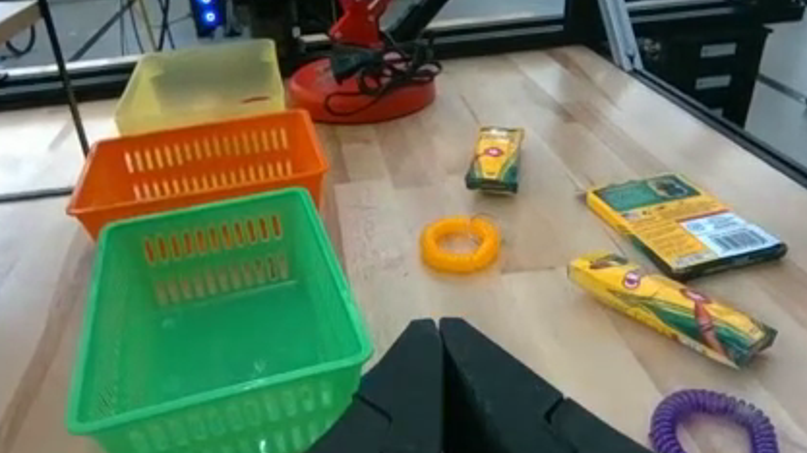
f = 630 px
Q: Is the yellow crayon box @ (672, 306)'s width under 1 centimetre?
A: Nope.
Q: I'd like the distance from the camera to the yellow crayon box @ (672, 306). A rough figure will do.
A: 30 centimetres.
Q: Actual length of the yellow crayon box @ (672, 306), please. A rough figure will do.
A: 10 centimetres.
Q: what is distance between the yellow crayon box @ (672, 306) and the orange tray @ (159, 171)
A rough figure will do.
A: 35 centimetres.
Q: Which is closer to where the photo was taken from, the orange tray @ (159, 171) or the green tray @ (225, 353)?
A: The green tray.
